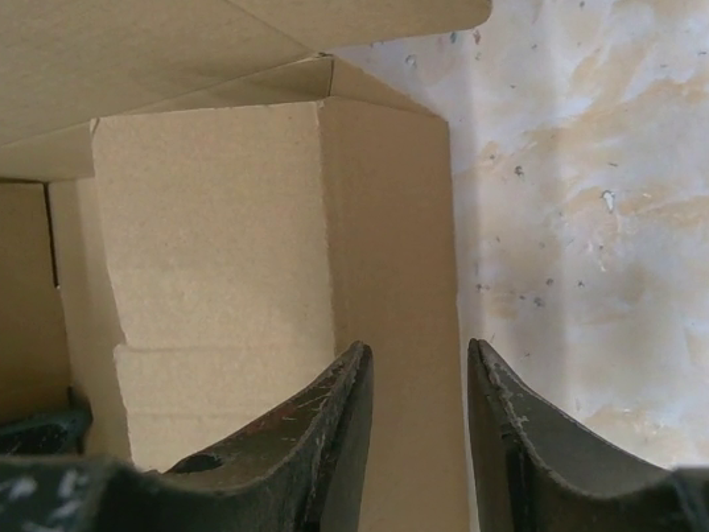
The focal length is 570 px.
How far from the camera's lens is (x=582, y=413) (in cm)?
17.5

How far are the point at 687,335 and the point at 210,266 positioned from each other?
139 mm

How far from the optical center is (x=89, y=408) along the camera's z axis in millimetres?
347

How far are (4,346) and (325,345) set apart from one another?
0.25m

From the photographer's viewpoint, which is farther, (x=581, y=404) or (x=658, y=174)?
(x=581, y=404)

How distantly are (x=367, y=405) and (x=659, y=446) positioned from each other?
98 mm

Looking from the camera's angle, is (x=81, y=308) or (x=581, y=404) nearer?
(x=581, y=404)

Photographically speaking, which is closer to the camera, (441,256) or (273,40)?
(273,40)

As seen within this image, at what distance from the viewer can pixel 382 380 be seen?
0.555 ft

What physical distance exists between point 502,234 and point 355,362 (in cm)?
8.4

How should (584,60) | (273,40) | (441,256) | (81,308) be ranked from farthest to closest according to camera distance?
(81,308), (441,256), (584,60), (273,40)

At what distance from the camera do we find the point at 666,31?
5.90 inches

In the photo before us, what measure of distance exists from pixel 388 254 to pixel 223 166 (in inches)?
2.05

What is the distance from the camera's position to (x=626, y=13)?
0.511 feet

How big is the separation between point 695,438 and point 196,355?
149mm

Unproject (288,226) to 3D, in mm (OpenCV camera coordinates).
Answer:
(-17, -11, 157)

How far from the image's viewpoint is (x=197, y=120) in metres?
0.17

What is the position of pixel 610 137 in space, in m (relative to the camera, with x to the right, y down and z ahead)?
(0.077, -0.038, 0.162)

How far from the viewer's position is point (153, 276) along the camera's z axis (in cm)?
17.8

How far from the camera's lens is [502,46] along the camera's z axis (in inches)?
7.07

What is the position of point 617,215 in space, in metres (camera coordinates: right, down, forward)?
(0.079, -0.015, 0.163)

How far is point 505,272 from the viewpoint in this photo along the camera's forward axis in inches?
7.36

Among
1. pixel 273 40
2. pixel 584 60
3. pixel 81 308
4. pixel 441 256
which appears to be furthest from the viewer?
pixel 81 308
